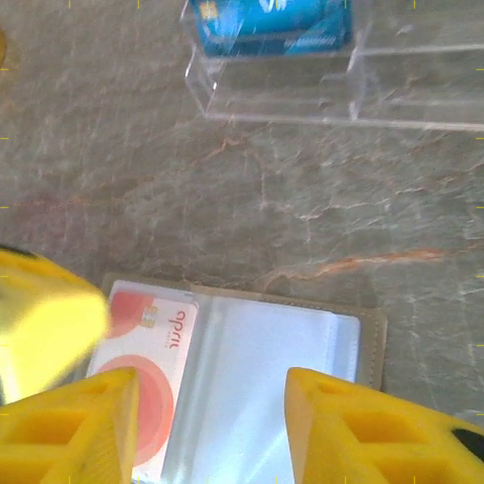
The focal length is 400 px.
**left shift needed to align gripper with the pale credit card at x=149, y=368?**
yes

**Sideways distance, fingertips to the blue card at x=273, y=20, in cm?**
right by 3.2 cm

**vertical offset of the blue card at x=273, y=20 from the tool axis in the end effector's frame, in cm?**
up by 8.6 cm

